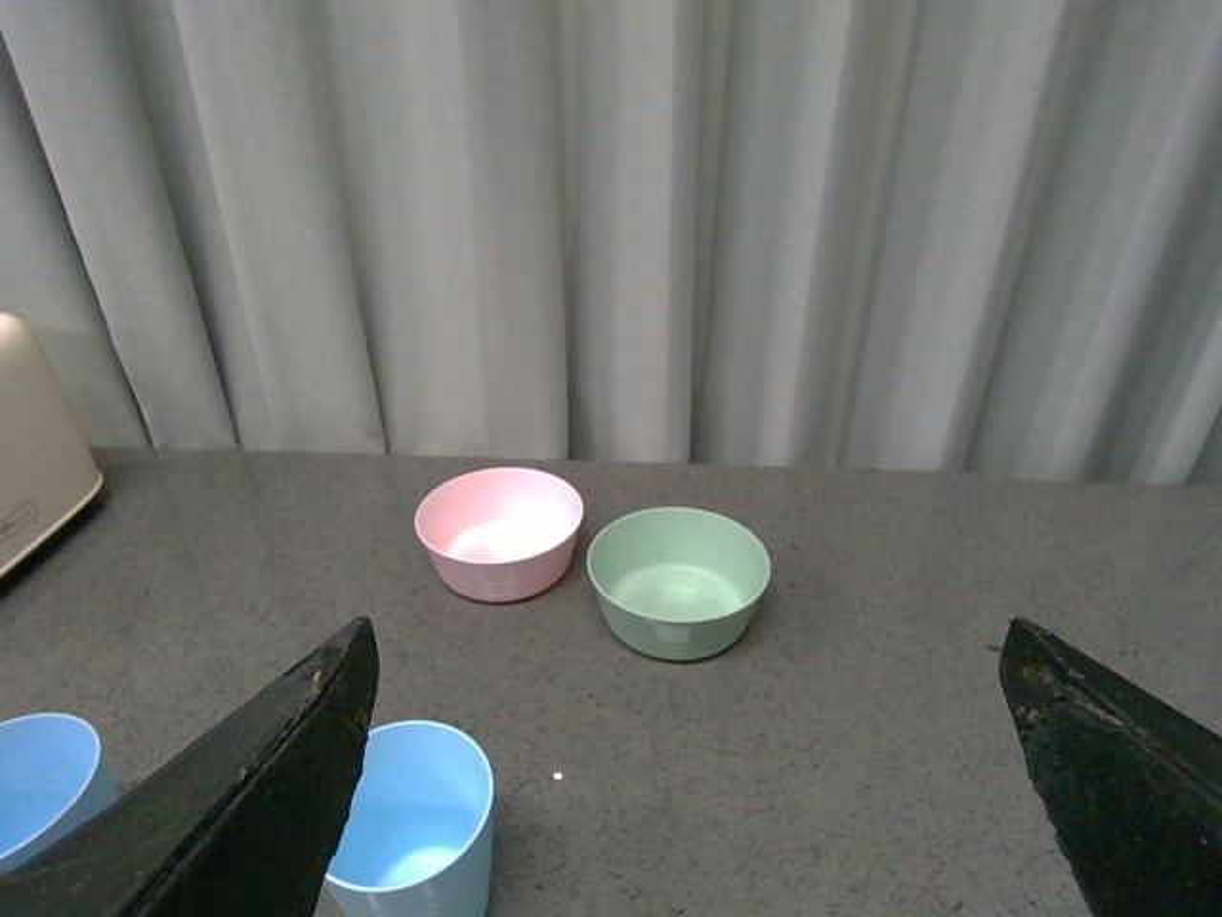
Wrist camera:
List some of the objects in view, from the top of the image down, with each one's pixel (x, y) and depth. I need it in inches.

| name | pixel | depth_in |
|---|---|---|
| gray curtain | [986, 235] | 23.1 |
| beige plastic appliance | [48, 472] | 22.8 |
| pink bowl | [489, 533] | 23.4 |
| green bowl | [673, 583] | 21.2 |
| light blue cup | [56, 776] | 13.4 |
| light blue cup | [417, 839] | 14.2 |

